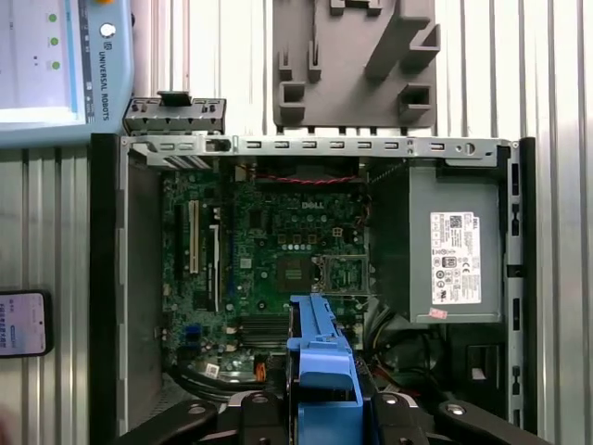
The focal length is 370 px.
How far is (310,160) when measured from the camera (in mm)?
300

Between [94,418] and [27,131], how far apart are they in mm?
336

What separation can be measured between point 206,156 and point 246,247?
0.173 meters

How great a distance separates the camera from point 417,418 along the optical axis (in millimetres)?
106

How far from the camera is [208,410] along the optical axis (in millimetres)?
104

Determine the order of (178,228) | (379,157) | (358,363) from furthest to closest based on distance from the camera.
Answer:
(178,228) > (379,157) > (358,363)

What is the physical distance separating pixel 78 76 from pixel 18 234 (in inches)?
8.16

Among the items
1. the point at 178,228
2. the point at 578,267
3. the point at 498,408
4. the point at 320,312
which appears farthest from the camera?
the point at 578,267

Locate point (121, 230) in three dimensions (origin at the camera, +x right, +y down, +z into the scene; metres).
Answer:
(-0.139, 0.003, 0.291)

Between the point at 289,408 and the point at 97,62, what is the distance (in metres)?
0.450

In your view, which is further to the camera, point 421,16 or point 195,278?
point 195,278

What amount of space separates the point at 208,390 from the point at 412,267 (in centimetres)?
23.7

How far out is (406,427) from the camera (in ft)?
0.311

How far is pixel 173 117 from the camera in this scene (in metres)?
0.326

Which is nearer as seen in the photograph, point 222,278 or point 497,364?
point 497,364

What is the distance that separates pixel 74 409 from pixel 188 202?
0.295 meters

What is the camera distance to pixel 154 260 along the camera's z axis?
0.416 metres

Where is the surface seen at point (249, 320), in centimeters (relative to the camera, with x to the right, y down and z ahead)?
(-5.6, 11.2, 43.9)

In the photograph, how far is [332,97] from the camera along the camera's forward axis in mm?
458

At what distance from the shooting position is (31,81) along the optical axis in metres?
0.427

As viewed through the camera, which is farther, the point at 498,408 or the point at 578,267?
the point at 578,267

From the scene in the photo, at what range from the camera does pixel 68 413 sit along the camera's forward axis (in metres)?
0.451

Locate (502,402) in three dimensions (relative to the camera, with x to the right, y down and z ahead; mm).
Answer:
(176, 150, 309)
